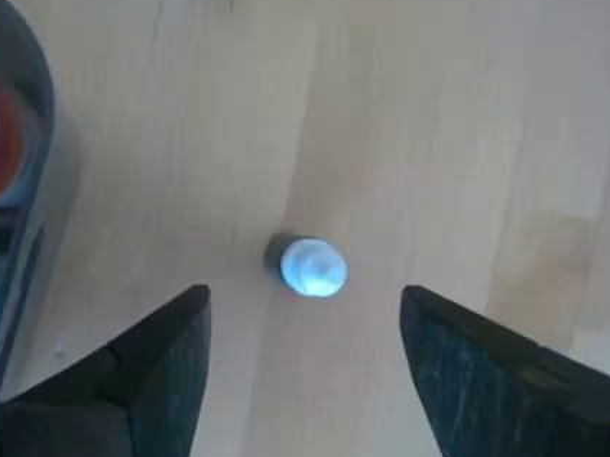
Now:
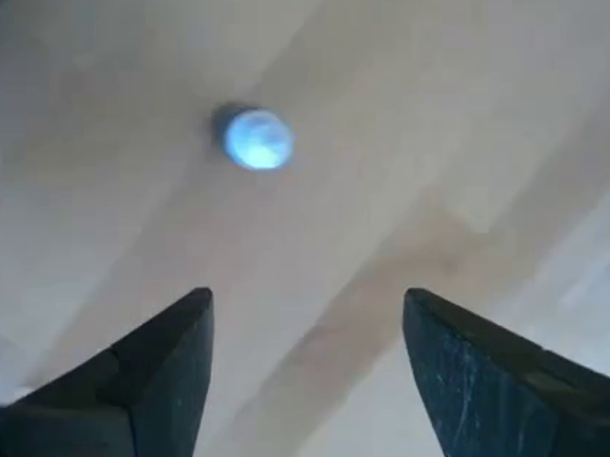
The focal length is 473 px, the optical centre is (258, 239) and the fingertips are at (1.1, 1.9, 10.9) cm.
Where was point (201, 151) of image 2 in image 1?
[269, 294]
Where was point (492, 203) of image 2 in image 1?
[585, 196]
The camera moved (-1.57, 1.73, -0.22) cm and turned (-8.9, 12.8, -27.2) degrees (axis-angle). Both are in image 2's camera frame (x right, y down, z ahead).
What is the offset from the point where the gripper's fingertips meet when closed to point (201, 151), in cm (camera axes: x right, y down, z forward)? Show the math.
Match in image 1: (269, 294)
Lens distortion: small
Without the rotation = (269, 294) rotated by (8.9, -12.8, 27.2) degrees = (156, 197)
Shift in y = 197 - 151 = 46 px
Pixels from centre = 197 - 239 = -42 px
Depth = (focal length * move down - pixels from centre * move ahead) / shift = (473 * 1.73 - (-42) * (-0.22)) / 46 = (818.29 - 9.24) / 46 = 809.05 / 46 = 17.6 cm
Right of the camera = (x - centre x) * depth / focal length = (201 - 258) * 17.6 / 473 = -2.1 cm
Down from the camera = (y - centre y) * depth / focal length = (151 - 239) * 17.6 / 473 = -3.3 cm
From the fingertips = (right, down, depth) - fingertips = (-2.1, -3.3, 17.6) - (1.1, 1.9, 10.9) = (-3.2, -5.2, 6.7) cm
Is that point where the fingertips would close? no
